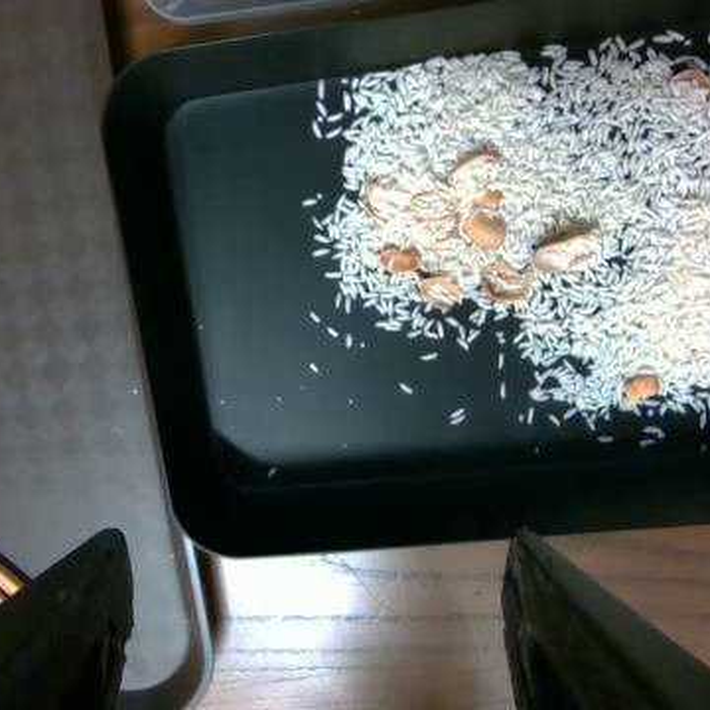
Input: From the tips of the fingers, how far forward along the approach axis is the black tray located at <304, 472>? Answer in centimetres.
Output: 16.2
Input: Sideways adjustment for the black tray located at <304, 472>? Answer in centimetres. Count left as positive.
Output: +0.3
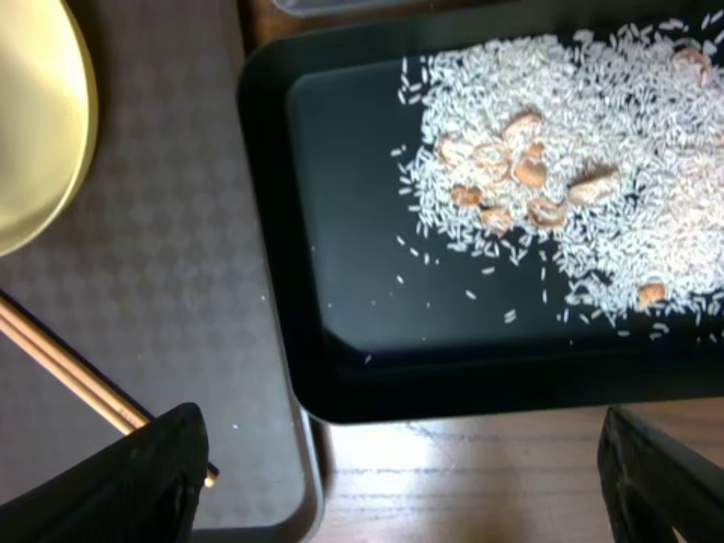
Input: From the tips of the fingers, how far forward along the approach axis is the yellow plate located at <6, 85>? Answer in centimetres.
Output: 20.7
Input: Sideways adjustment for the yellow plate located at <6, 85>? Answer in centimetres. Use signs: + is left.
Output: +21.3
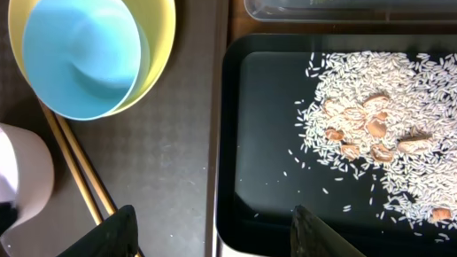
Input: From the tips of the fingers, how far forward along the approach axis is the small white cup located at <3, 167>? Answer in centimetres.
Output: 21.6
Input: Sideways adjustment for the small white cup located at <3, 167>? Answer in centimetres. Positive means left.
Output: +24.9
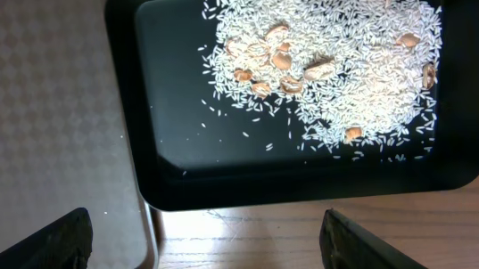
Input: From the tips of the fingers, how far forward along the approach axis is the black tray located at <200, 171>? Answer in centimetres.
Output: 16.5
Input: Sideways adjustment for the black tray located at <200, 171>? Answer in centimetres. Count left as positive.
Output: +0.3
